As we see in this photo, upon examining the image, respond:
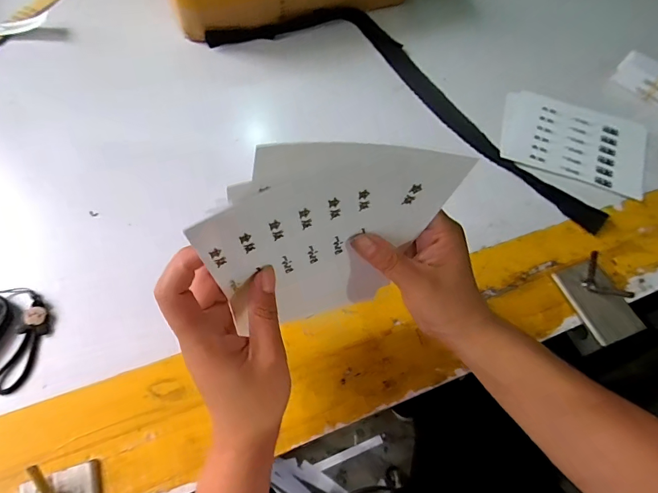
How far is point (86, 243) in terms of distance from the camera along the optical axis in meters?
0.401

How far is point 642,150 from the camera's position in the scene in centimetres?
53.2

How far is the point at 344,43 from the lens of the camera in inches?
22.66

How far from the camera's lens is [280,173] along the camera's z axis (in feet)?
0.685

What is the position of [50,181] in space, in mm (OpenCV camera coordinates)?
(-315, -73, 439)

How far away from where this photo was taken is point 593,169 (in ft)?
1.658

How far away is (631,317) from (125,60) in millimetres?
674

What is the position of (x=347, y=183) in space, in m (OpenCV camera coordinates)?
(0.010, -0.037, 0.235)

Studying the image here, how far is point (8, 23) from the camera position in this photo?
534mm

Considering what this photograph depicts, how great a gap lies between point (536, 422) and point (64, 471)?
14.46 inches

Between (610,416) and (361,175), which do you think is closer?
(361,175)

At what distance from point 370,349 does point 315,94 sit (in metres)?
0.371

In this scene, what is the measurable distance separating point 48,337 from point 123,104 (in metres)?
0.316

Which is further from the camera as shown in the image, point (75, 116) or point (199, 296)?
point (75, 116)

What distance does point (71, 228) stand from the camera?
40.6 centimetres

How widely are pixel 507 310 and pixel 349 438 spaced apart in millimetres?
721

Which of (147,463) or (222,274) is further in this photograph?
(147,463)

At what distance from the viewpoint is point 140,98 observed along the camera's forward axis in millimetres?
526

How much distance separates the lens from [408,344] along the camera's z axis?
38.0 cm

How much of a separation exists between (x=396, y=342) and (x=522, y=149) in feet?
1.004

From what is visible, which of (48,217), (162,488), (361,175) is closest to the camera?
(361,175)

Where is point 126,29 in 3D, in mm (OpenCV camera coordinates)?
(-283, -302, 551)

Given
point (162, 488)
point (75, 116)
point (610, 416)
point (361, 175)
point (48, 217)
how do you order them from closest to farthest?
point (361, 175)
point (610, 416)
point (162, 488)
point (48, 217)
point (75, 116)
